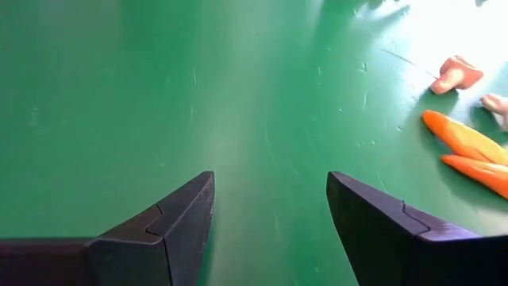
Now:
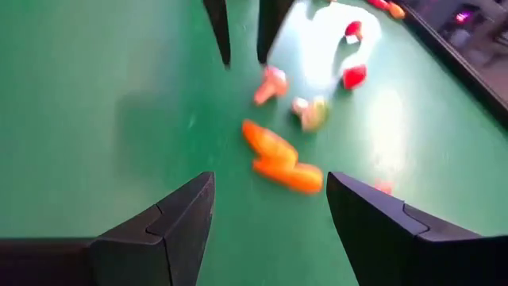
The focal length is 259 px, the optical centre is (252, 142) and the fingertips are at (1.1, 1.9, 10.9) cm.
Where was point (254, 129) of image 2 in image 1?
[443, 118]
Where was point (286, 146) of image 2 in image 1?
[490, 143]
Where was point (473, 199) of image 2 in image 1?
out of view
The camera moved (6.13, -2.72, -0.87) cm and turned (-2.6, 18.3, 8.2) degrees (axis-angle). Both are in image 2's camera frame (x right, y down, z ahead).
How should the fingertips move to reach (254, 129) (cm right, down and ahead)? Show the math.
Same point in image 1: (443, 118)
Lens distortion: small
With the camera's turn undone = (443, 118) rotated by (2.6, -18.3, -8.2) degrees = (333, 93)
Parallax in x = 333 − 254 = 79 px
Pixels from centre = 333 − 252 = 81 px
Depth = (focal length × move right − pixels from centre × move ahead) / parallax = (259 × 6.13 − 81 × (-0.87)) / 79 = (1587.67 − (-70.47)) / 79 = 1658.14 / 79 = 21.0 cm
Right of the camera = (x − centre x) × depth / focal length = (254 − 252) × 21.0 / 259 = 0.2 cm
Down from the camera = (y − centre y) × depth / focal length = (129 − 142) × 21.0 / 259 = -1.1 cm
Offset = (right, down, depth) − fingertips = (0.2, -1.1, 21.0) − (1.1, 1.9, 10.9) = (-0.9, -3.0, 10.1) cm
Between the fingers? no
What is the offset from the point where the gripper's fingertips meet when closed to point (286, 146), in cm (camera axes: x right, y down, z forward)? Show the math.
Same point in image 1: (490, 143)
Lens distortion: small
With the camera's turn undone = (490, 143) rotated by (2.6, -18.3, -8.2) degrees = (367, 110)
Parallax in x = 367 − 286 = 81 px
Pixels from centre = 367 − 252 = 115 px
Depth = (focal length × move right − pixels from centre × move ahead) / parallax = (259 × 6.13 − 115 × (-0.87)) / 81 = (1587.67 − (-100.05)) / 81 = 1687.72 / 81 = 20.8 cm
Right of the camera = (x − centre x) × depth / focal length = (286 − 252) × 20.8 / 259 = 2.7 cm
Down from the camera = (y − centre y) × depth / focal length = (146 − 142) × 20.8 / 259 = 0.3 cm
Offset = (right, down, depth) − fingertips = (2.7, 0.3, 20.8) − (1.1, 1.9, 10.9) = (1.6, -1.6, 9.9) cm
Between the fingers? no
